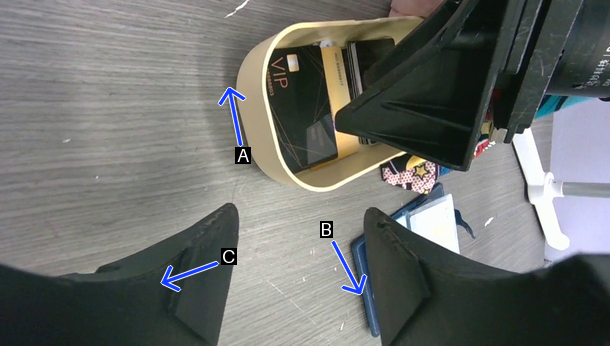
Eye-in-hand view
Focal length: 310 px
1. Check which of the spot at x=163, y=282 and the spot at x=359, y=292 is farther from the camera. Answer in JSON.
{"result": "spot at x=359, y=292"}
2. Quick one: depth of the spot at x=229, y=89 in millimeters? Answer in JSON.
{"result_mm": 199}
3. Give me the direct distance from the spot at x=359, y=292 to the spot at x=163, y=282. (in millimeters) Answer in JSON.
{"result_mm": 252}
